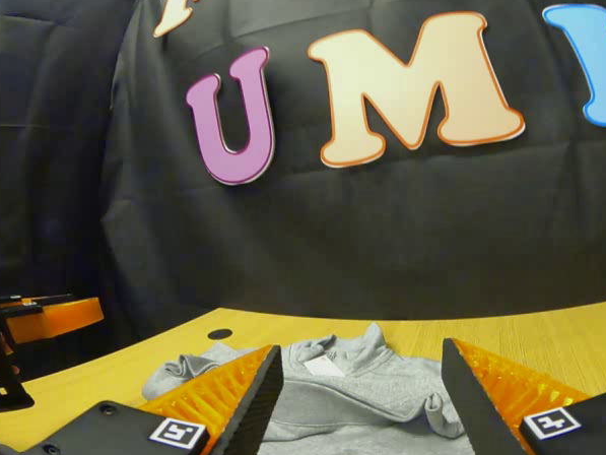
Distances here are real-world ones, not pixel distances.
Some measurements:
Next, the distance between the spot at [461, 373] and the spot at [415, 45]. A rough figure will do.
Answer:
610 mm
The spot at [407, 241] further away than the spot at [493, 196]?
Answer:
yes
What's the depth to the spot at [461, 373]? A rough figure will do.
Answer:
117 mm
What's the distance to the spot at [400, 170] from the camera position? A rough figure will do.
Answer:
545 mm
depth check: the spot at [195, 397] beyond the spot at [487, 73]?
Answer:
no
